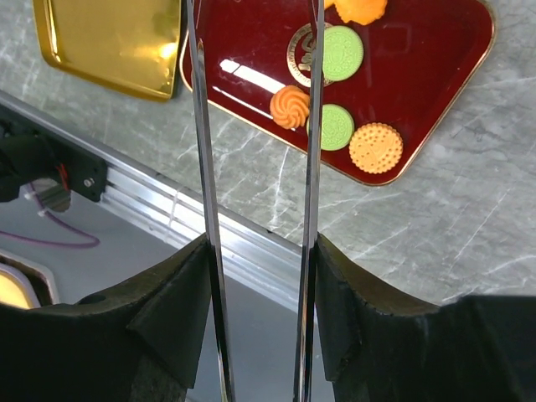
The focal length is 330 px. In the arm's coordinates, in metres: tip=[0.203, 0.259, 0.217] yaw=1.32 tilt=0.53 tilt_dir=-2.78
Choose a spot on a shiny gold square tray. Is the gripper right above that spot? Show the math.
Shiny gold square tray: at (110, 43)
Spot straight below the gripper: (335, 134)
Error right in the picture ≈ -0.254 m
Error up in the picture ≈ 0.081 m
Picture right, in the arm's axes = (cos(yaw), sin(yaw)) = (cos(1.32), sin(1.32)) = (0.248, 0.969)
Picture up, in the arm's axes = (-sin(yaw), cos(yaw)) = (-0.969, 0.248)
Move = error right × picture right + error up × picture up = -0.254 × (0.248, 0.969) + 0.081 × (-0.969, 0.248) = (-0.141, -0.226) m
Goal = tip + move = (0.203, 0.259) + (-0.141, -0.226) = (0.062, 0.033) m
Distance to move = √((-0.141)² + (-0.226)²) = 0.266 m
Lined up (within 0.02 m)? 0.266 ≥ 0.02, so no
